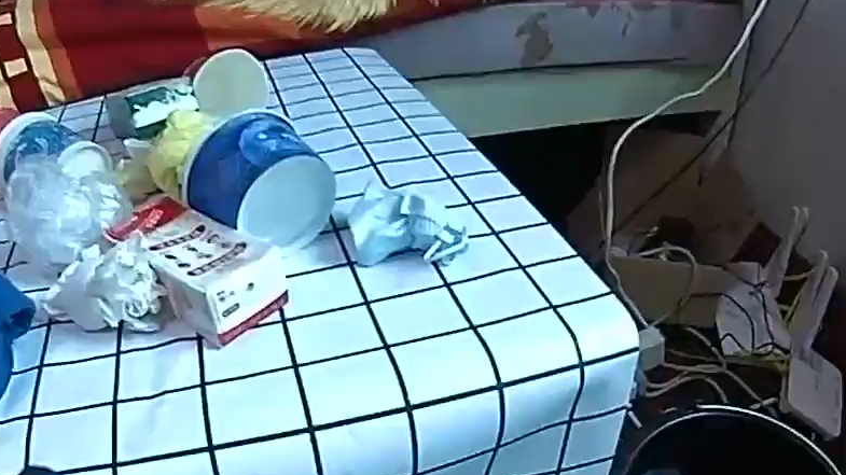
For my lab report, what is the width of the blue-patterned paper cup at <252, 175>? 8.8cm
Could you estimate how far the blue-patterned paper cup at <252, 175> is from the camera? 35.3cm
